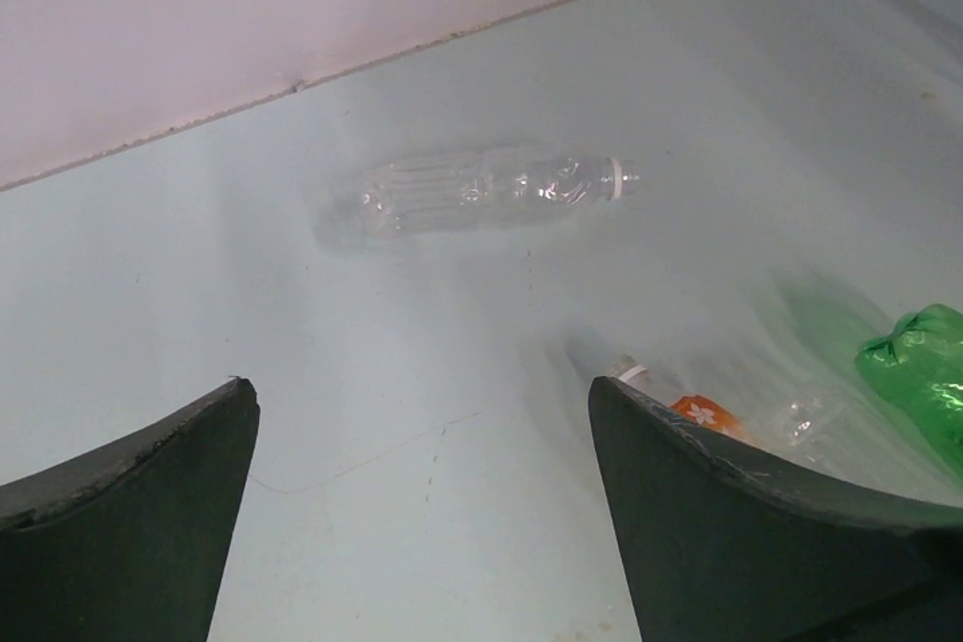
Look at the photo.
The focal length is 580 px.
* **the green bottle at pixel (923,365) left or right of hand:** right
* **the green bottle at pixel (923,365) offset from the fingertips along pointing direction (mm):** 99
